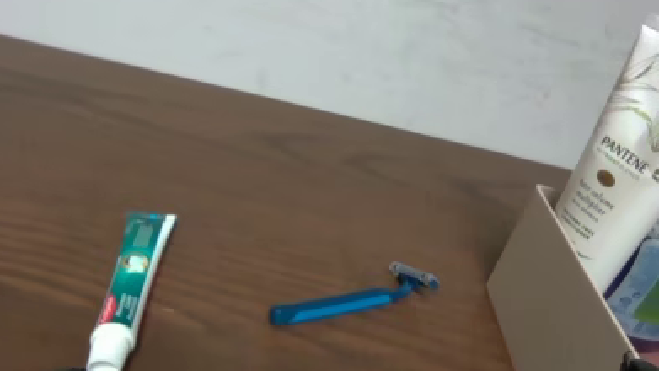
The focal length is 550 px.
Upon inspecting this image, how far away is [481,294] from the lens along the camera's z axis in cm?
40.3

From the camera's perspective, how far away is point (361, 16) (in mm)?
565

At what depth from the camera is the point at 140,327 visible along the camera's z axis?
30.4 cm

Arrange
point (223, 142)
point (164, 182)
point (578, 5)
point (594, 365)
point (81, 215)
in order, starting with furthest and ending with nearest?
1. point (578, 5)
2. point (223, 142)
3. point (164, 182)
4. point (81, 215)
5. point (594, 365)

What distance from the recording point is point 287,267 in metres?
0.378

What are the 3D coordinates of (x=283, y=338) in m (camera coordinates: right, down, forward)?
(-0.027, 0.090, 0.322)

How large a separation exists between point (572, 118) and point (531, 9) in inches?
5.45

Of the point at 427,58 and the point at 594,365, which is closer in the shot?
the point at 594,365

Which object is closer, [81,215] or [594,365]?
[594,365]

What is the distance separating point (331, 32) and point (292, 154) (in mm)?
147

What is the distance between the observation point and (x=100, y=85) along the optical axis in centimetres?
54.2

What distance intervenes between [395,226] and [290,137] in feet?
0.508

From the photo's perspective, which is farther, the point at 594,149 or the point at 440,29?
the point at 440,29

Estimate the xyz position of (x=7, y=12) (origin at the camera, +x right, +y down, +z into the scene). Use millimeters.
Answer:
(-335, -180, 576)

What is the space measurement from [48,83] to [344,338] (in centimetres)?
38.1

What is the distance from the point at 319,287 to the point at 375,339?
0.173 ft

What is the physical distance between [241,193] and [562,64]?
374 mm

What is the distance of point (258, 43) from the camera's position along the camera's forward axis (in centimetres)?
58.4

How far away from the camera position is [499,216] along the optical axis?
51.1 cm

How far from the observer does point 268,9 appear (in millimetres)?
564

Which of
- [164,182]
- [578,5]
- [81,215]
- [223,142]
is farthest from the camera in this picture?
[578,5]

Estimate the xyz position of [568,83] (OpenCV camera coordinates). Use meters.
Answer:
(0.261, -0.111, 0.593)

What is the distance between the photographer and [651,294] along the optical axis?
347 millimetres
